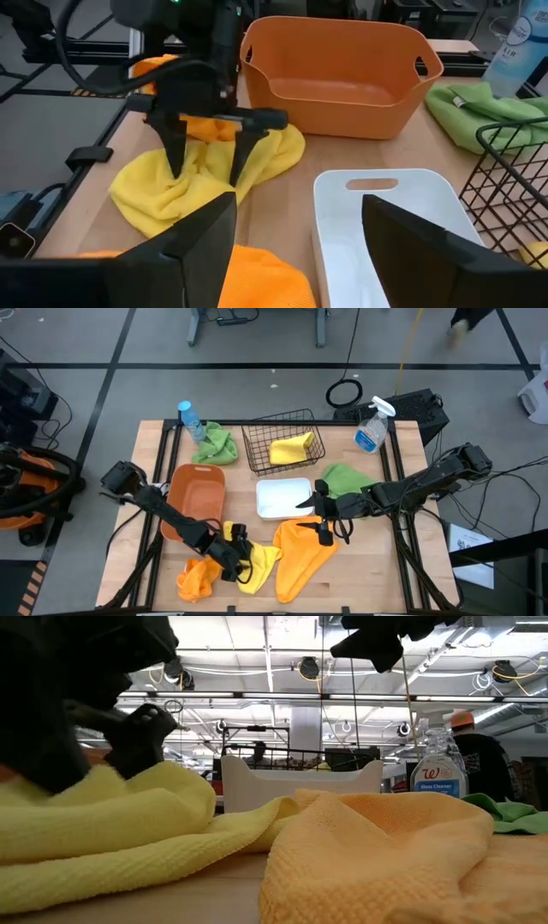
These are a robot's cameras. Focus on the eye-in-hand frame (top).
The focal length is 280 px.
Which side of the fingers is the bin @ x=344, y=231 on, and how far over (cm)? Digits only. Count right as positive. 6.7
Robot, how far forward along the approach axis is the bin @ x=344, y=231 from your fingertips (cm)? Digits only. 17.1
